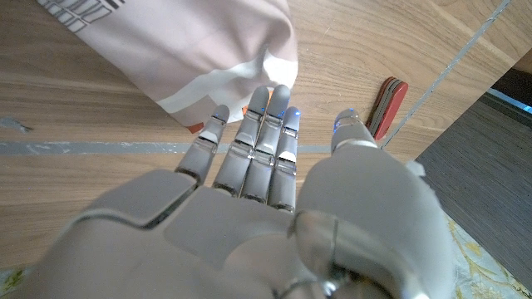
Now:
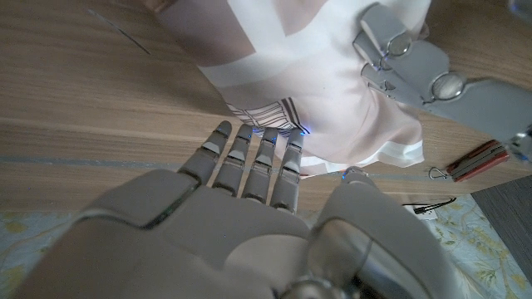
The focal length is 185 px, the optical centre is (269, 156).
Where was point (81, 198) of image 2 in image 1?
out of view
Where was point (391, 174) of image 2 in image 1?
[315, 145]
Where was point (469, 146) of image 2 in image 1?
[370, 91]
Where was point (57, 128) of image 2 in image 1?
out of view
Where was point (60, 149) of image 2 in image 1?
out of view
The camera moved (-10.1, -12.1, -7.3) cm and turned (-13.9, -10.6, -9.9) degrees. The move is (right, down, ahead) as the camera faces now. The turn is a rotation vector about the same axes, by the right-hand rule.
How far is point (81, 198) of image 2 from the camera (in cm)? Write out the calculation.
Same point in image 1: out of view, so can't triangulate
Depth ≈ 37.6 cm
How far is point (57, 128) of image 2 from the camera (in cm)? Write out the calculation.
Same point in image 1: out of view, so can't triangulate
Depth ≈ 20.5 cm
